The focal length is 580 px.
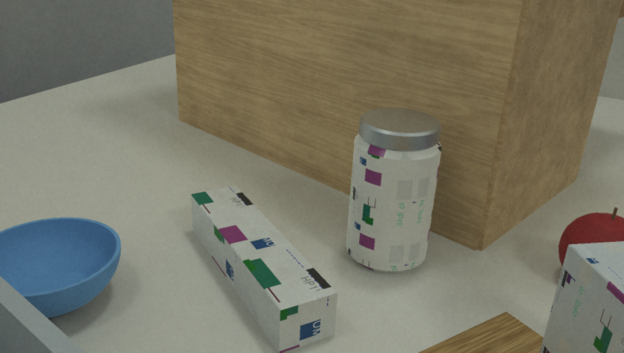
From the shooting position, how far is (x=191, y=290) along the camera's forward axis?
1.488 ft

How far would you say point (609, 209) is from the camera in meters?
0.610

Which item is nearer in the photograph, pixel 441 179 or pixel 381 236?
pixel 381 236

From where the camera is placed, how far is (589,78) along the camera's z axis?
1.936 ft

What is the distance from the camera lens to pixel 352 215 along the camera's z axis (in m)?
0.482

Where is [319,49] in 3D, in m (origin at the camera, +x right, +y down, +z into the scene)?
(0.008, -0.128, 0.585)

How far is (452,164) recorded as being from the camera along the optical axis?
0.514m

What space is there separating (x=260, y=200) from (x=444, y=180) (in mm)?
187

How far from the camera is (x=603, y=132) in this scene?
0.833m

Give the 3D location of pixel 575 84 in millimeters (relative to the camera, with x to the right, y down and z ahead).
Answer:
(258, -90, 567)

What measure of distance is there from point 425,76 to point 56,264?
1.135ft

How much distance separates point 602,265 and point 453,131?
20.6 cm

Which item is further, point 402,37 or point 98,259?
point 402,37

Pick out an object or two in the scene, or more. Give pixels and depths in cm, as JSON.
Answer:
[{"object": "box", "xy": [264, 269], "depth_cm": 41.7}, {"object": "bowl", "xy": [59, 262], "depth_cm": 46.5}, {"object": "jar", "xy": [393, 188], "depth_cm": 44.7}]

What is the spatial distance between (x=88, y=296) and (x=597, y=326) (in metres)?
0.324

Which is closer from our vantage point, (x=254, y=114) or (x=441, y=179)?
(x=441, y=179)

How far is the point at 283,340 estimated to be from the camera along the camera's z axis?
389mm

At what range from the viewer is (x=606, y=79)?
98.6cm
